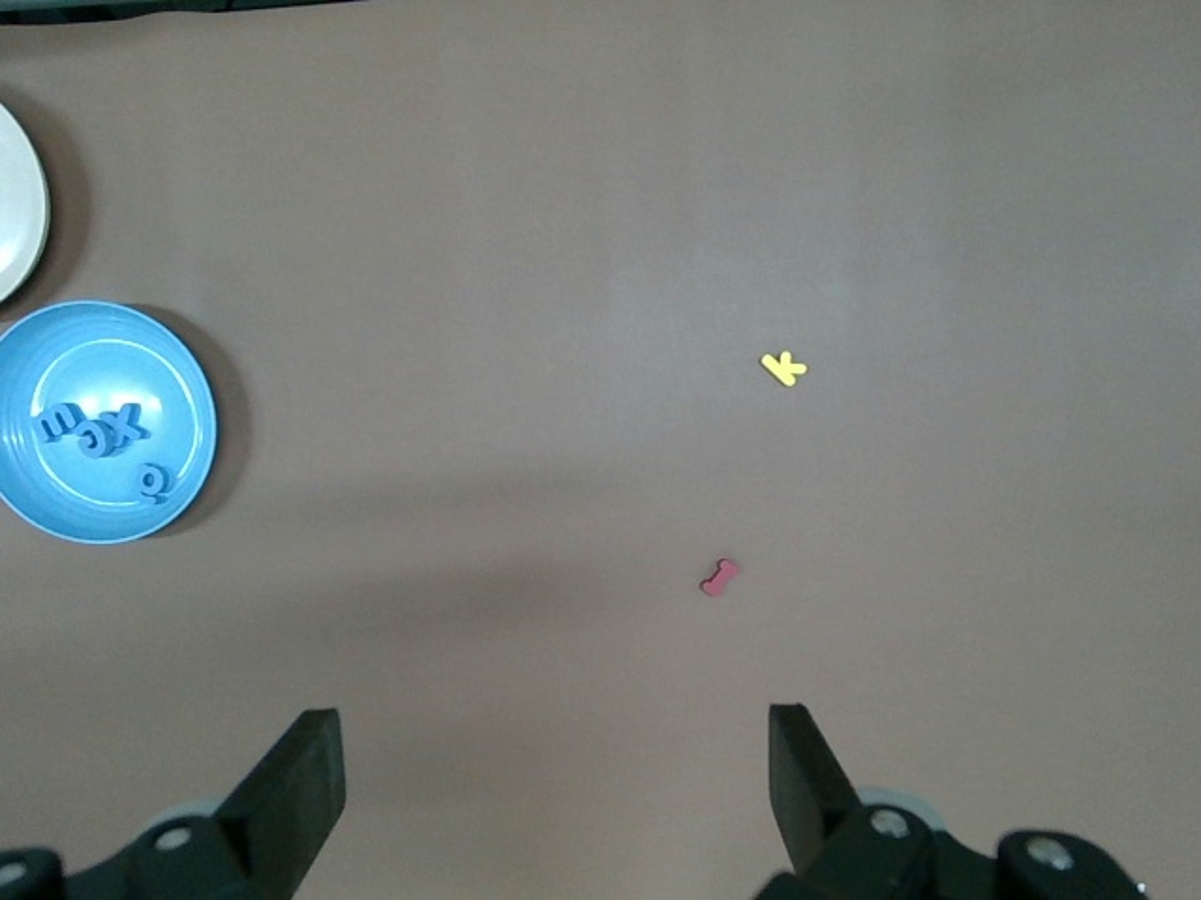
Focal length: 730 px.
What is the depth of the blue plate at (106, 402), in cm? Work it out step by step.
Physical size ≈ 19.6 cm
Edge pixels: (108, 302), (108, 542)
Size in the image = 542 − 302 = 240 px
Depth = focal length × physical size / size in the image = 730 × 19.6 / 240 = 59.6 cm
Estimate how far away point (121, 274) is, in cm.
59.6
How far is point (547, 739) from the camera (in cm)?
63.0
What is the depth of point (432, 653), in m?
0.623
